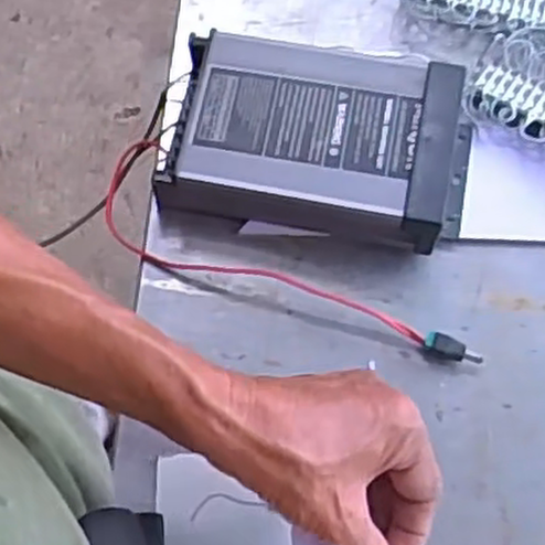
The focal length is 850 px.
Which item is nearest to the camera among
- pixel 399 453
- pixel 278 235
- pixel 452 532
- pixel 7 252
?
pixel 7 252

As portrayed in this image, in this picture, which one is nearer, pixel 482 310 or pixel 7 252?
pixel 7 252

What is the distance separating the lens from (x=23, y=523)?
310 mm

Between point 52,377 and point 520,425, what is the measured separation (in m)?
0.28

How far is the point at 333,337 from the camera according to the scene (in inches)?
20.68

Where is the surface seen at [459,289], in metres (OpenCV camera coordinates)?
(0.116, 0.010, 0.540)

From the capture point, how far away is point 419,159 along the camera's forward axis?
0.51m

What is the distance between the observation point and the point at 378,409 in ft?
1.28

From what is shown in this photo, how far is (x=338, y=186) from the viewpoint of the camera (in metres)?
0.50

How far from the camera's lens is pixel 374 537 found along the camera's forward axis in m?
0.39

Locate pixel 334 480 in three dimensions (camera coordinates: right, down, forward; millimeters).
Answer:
(26, 89, 369)

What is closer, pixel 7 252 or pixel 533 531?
pixel 7 252

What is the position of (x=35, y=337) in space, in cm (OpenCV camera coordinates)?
(-10.0, 2.7, 35.2)

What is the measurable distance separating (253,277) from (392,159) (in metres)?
0.11

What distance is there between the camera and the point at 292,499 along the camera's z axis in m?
0.37

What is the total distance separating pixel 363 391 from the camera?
1.306 feet

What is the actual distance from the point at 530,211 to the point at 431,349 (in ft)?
0.38

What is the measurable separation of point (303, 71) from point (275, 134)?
47 millimetres

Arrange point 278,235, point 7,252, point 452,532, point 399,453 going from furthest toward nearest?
point 278,235 > point 452,532 > point 399,453 > point 7,252

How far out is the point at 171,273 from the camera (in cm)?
53.0

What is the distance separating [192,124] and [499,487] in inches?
11.03

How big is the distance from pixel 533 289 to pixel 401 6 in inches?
8.68

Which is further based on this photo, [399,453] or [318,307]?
[318,307]
